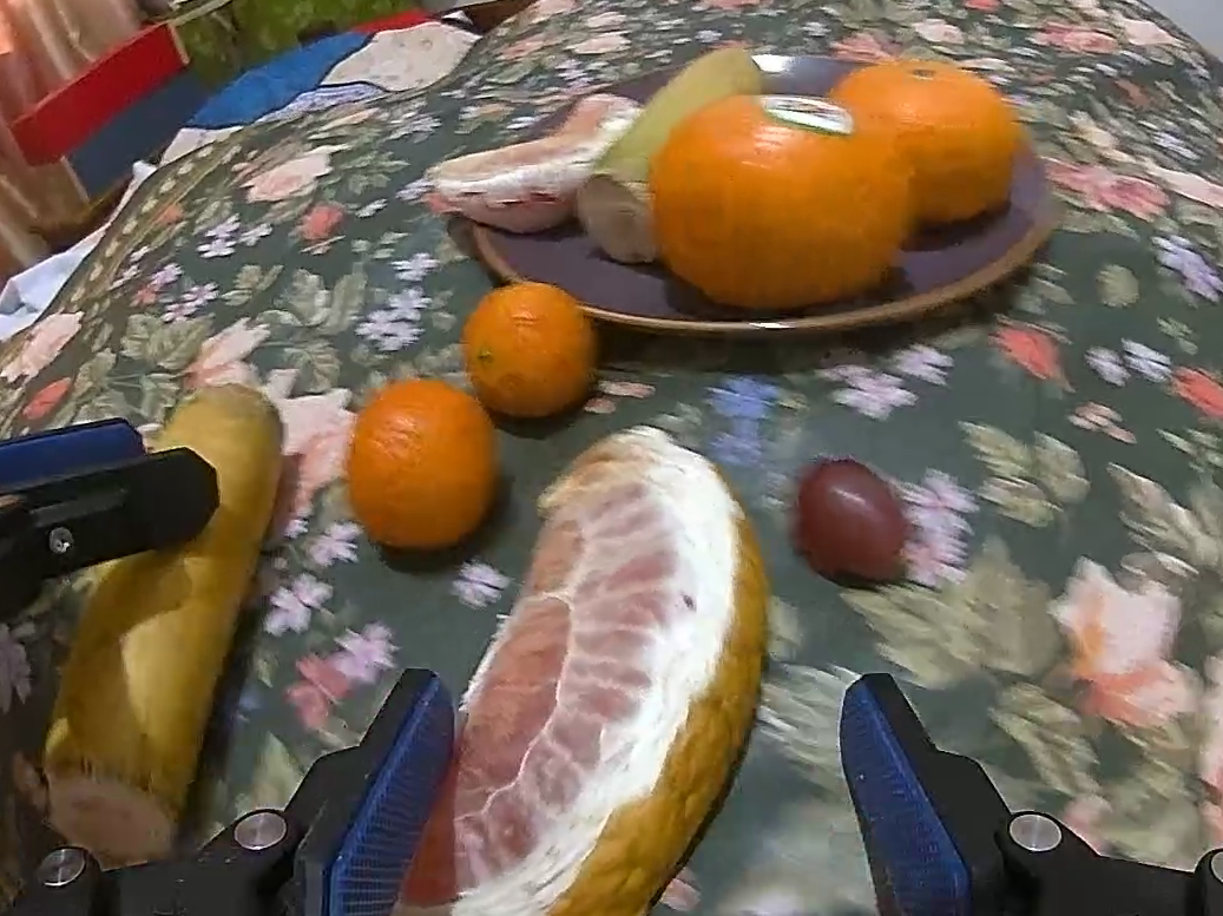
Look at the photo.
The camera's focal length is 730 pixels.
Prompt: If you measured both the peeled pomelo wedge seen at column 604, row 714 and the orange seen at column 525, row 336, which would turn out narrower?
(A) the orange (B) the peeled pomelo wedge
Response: (A)

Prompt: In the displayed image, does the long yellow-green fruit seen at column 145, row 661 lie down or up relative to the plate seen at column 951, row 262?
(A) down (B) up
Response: (A)

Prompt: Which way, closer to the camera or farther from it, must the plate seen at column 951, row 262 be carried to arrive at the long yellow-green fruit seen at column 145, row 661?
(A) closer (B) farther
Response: (A)

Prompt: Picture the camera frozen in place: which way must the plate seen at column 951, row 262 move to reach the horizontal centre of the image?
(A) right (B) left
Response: (B)

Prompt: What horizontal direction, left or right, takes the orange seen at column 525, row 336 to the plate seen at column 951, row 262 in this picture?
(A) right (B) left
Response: (A)

